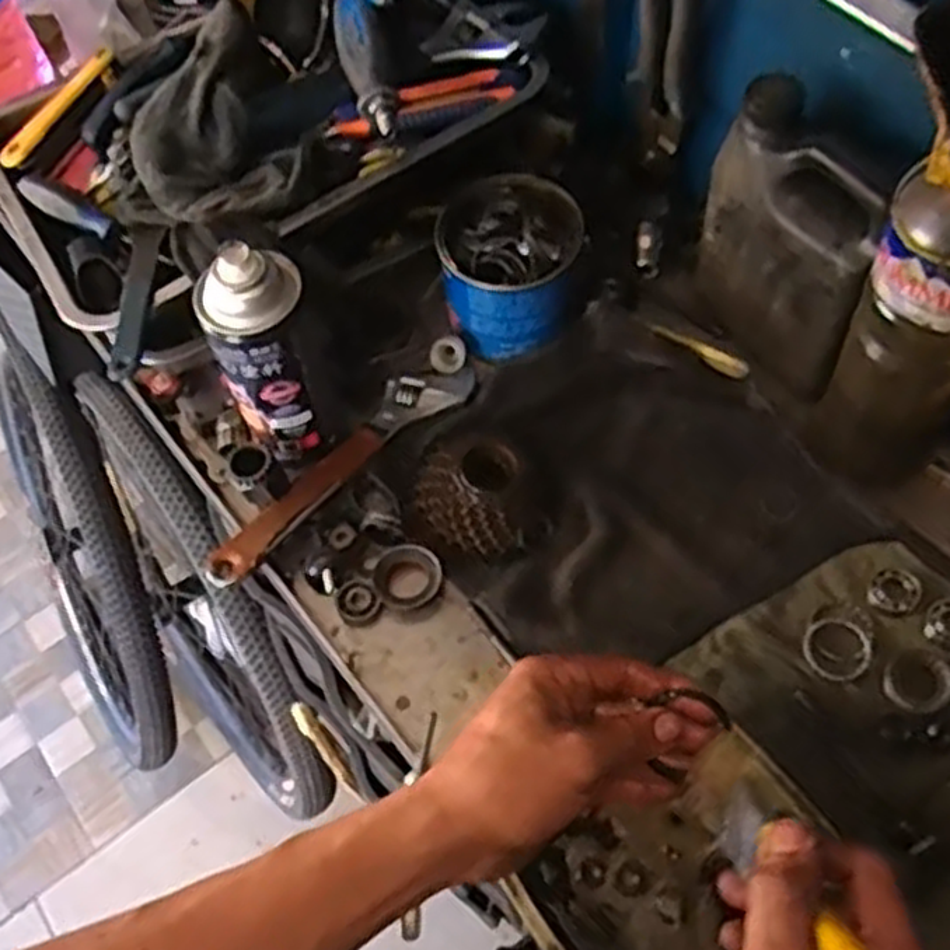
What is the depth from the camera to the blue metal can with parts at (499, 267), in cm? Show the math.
Edges: (506, 174), (506, 360)
Physical span across the view ≈ 13.3 cm
Span in pixels = 360 - 174 = 186 px
Focal length ≈ 980 px
Depth = focal length * physical span / span in pixels = 980 * 13.3 / 186 = 70.1 cm
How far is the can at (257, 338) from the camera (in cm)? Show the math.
Edges: (250, 246), (276, 458)
Physical span across the view ≈ 13.4 cm
Span in pixels = sqrt((276 - 250)^2 + (458 - 246)^2) = 214 px
Depth = focal length * physical span / span in pixels = 980 * 13.4 / 214 = 61.4 cm
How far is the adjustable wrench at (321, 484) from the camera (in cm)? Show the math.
Edges: (208, 575), (469, 366)
Physical span across the view ≈ 23.1 cm
Span in pixels = sqrt((469 - 208)^2 + (575 - 366)^2) = 334 px
Depth = focal length * physical span / span in pixels = 980 * 23.1 / 334 = 67.8 cm
